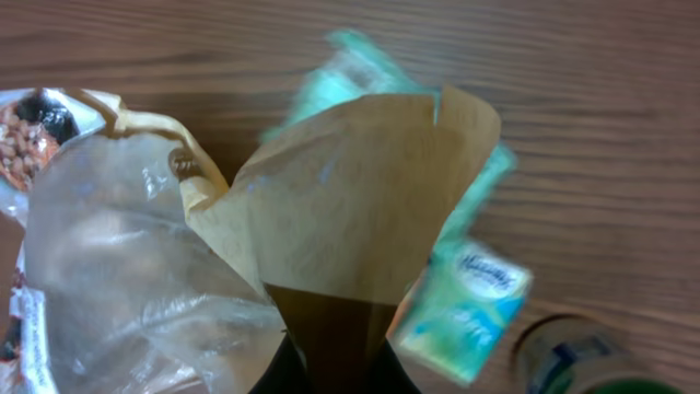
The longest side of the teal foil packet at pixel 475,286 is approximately 76 millimetres.
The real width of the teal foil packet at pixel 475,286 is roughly 51 millimetres.
